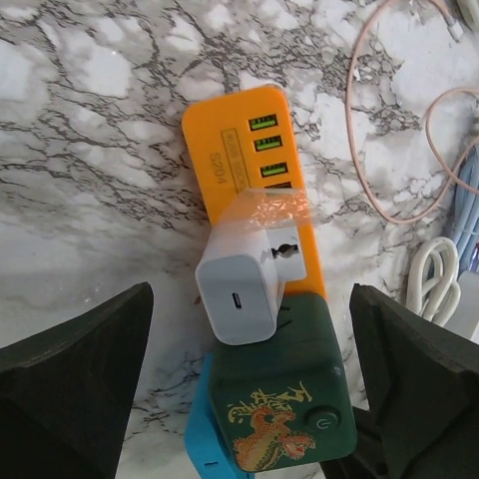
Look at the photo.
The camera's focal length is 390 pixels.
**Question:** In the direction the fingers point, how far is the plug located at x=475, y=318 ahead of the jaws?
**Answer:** Roughly 9 centimetres

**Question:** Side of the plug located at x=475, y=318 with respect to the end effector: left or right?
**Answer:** Right

